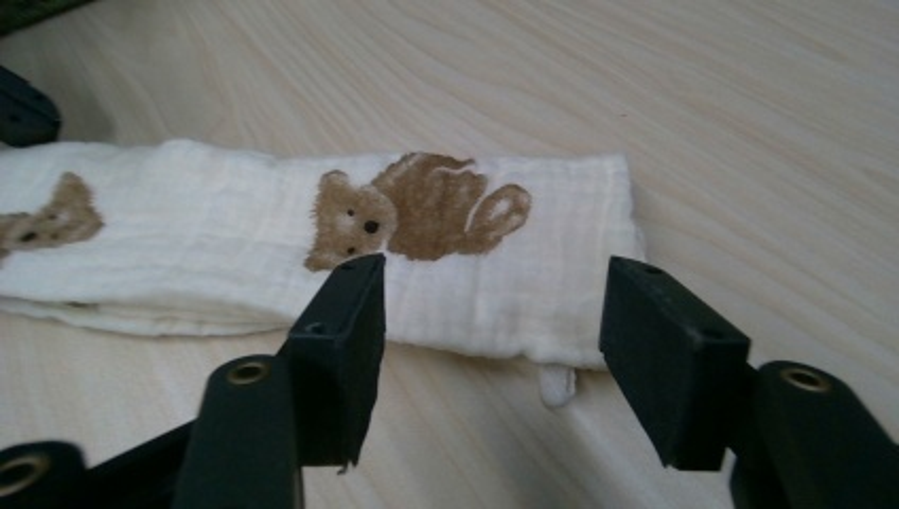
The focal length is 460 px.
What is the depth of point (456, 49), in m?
0.232
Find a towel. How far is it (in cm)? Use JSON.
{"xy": [183, 238], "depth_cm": 16.9}
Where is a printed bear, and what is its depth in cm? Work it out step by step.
Location: (422, 208)
Edges: (314, 216), (528, 197)
Span in pixels = sqrt((528 - 314)^2 + (216 - 197)^2) = 215 px
Real span ≈ 7.7 cm
Distance = focal length * real span / span in pixels = 460 * 7.7 / 215 = 16.5 cm
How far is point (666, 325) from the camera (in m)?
0.075
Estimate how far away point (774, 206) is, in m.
0.164
